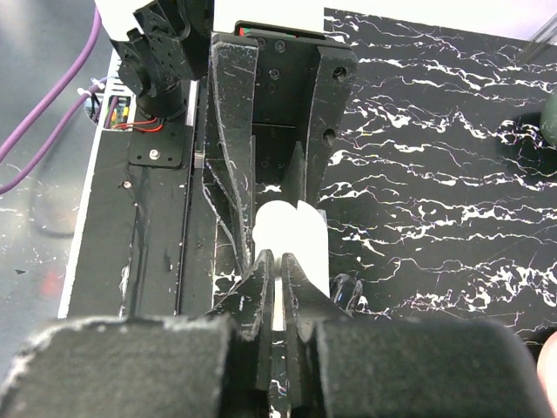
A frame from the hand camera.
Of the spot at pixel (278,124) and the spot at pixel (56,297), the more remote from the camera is the spot at pixel (56,297).
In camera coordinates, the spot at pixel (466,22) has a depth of 69 centimetres.
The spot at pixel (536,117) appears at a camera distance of 63 centimetres.
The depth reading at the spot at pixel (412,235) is 50 centimetres.
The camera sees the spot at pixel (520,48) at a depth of 69 centimetres.
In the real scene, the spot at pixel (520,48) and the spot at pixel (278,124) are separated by 75 centimetres, point to point.
